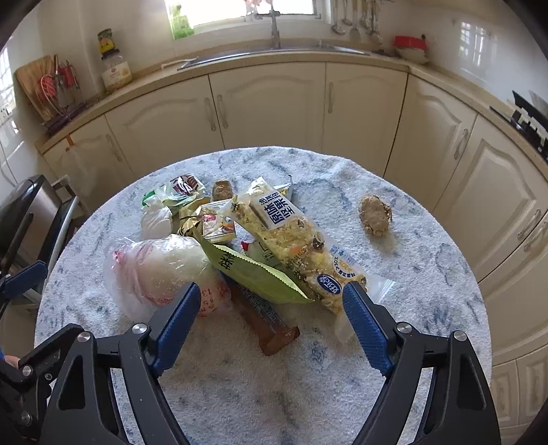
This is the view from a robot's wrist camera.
sensor-to-spot at pixel 262,148 distance:
0.297m
sensor-to-spot at pixel 359,350 distance:
0.130m
sensor-to-spot at pixel 132,336 distance:
0.063m
